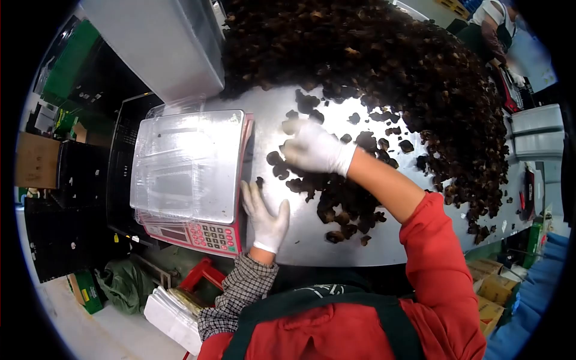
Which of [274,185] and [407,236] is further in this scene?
[274,185]

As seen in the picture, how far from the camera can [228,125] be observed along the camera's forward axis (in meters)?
0.324

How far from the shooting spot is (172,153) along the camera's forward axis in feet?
1.061

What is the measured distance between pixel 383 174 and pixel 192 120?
37.3 centimetres

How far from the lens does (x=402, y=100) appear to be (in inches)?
16.12

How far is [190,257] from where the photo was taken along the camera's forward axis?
50.09 inches

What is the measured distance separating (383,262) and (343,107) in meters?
0.413

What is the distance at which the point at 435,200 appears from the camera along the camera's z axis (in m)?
0.224

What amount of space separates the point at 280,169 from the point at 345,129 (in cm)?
18.7

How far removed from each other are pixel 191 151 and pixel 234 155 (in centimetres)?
9.6

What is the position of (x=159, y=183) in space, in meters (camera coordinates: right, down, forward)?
(-0.294, 0.004, 0.319)

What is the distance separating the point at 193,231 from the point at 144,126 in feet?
0.923

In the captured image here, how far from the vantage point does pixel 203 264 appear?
1105 mm

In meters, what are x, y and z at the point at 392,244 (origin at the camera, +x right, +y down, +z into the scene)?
(0.244, 0.158, 0.394)

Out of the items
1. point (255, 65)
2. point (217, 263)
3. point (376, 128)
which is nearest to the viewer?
point (255, 65)

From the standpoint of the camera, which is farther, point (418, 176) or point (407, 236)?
point (418, 176)

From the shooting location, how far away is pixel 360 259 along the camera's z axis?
406 mm

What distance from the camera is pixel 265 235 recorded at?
34.7 centimetres

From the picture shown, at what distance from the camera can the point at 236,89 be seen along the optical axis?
415 millimetres

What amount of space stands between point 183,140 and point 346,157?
32.1 centimetres

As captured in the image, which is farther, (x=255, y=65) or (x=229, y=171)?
(x=255, y=65)

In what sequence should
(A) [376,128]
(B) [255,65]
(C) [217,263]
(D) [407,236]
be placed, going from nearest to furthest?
(D) [407,236] < (B) [255,65] < (A) [376,128] < (C) [217,263]

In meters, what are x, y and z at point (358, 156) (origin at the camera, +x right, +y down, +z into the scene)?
(0.102, -0.041, 0.283)
